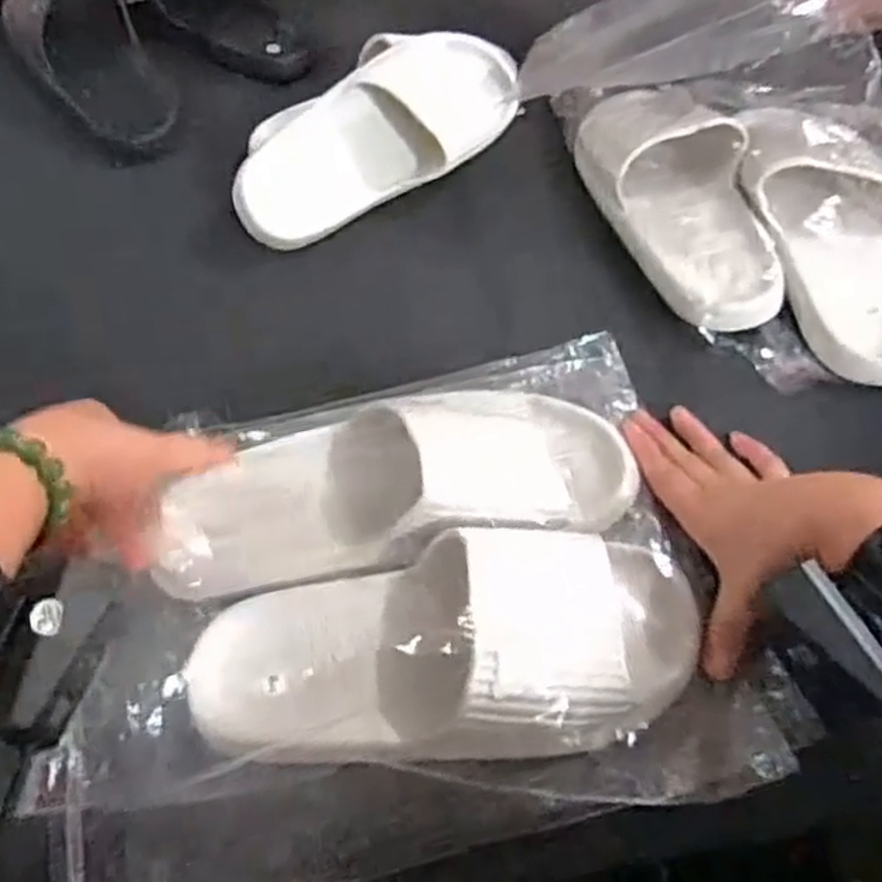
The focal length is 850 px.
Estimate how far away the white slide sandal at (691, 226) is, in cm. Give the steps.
Opposite edges: (643, 90), (711, 335)
Physical size ≈ 19.7 cm
Apparent size = √((711 - 643)² + (335 - 90)²) = 254 px
Depth = focal length · physical size / apparent size = 850 · 19.7 / 254 = 65.9 cm
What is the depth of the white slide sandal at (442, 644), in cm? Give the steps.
Opposite edges: (193, 648), (702, 648)
Physical size ≈ 26.1 cm
Apparent size = 702 - 193 = 509 px
Depth = focal length · physical size / apparent size = 850 · 26.1 / 509 = 43.6 cm
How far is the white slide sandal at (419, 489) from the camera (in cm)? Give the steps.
Opposite edges: (152, 548), (632, 458)
Physical size ≈ 28.6 cm
Apparent size = √((632 - 152)² + (548 - 458)²) = 488 px
Depth = focal length · physical size / apparent size = 850 · 28.6 / 488 = 49.8 cm
